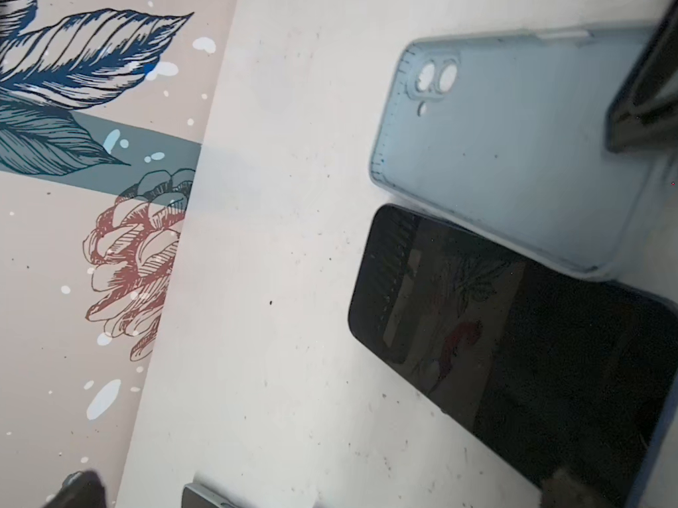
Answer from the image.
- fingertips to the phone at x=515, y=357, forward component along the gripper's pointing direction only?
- 6.8 centimeters
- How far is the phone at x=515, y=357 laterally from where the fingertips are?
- Right 7.2 centimeters
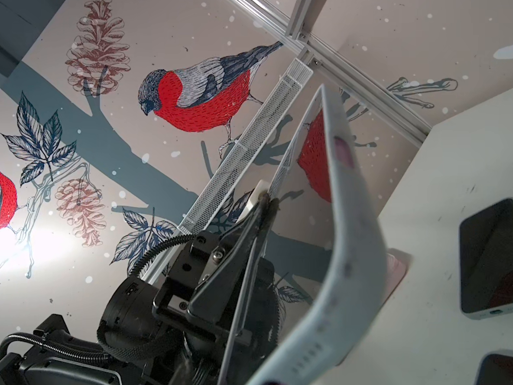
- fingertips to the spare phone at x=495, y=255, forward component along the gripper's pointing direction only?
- 22.4 centimeters
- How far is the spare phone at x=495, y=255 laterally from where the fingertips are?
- Right 30.5 centimeters
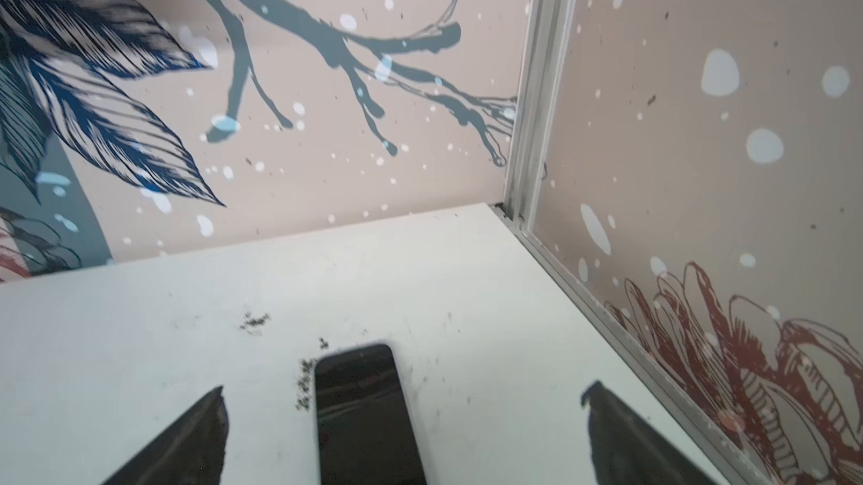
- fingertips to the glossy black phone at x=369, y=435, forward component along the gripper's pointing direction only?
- 10.9 centimeters
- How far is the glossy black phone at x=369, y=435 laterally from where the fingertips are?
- Left 3.0 centimeters
